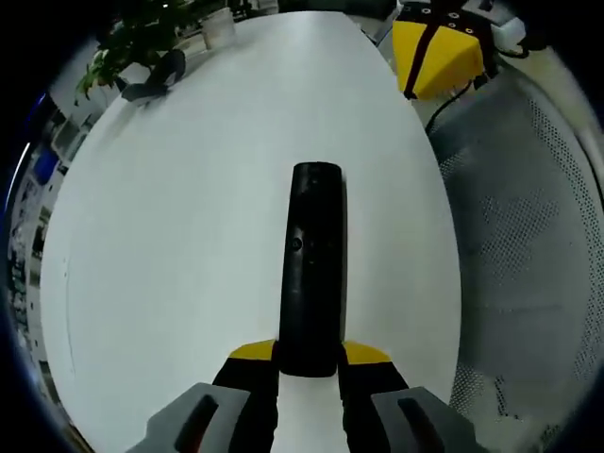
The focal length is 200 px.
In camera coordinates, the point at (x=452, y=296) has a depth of 12.8 cm.
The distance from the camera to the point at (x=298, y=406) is 11.1 cm.
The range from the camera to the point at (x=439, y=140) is 16.6 cm.
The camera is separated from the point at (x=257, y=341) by 12.6 cm.
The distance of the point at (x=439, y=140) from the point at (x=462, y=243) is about 11.6 cm.
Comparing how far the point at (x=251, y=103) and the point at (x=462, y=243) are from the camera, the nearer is the point at (x=462, y=243).
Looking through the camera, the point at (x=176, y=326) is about 12.9 cm away.
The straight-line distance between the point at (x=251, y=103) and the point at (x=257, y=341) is 25.2 cm.
